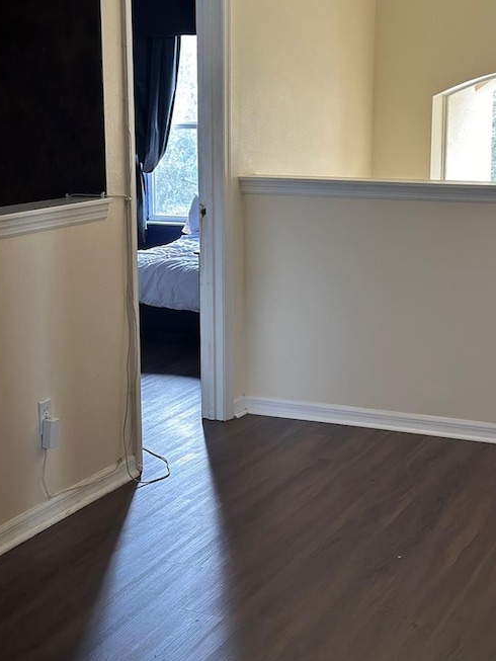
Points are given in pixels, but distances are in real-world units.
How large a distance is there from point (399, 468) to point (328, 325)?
80cm

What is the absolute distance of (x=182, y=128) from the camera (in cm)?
776

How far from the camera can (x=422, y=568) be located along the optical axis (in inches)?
125

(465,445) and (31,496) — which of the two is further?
(465,445)

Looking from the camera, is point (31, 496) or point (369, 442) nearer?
point (31, 496)

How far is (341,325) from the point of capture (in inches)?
178

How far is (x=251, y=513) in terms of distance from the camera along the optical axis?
3595 millimetres

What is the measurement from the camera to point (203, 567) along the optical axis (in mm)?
3197

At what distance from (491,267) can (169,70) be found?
4018 mm

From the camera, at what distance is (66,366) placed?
358 cm

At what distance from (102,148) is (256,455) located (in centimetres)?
139

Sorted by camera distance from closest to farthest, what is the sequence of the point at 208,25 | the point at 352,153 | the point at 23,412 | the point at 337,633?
the point at 337,633
the point at 23,412
the point at 208,25
the point at 352,153

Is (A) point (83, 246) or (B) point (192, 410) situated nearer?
(A) point (83, 246)

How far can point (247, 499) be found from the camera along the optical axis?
3.72 meters

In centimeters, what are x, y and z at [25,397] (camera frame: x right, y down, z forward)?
(-73, 22, 338)

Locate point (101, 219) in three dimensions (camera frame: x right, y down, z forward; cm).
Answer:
(-53, -40, 368)

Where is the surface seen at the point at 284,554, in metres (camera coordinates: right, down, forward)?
(0.12, 0.71, 3.28)

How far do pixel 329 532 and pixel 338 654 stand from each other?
30.2 inches

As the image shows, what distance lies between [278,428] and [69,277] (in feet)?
4.48

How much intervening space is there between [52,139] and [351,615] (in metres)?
1.78

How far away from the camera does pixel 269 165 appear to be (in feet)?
15.7

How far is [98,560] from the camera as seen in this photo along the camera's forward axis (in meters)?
3.25

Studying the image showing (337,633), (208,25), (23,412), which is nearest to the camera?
(337,633)
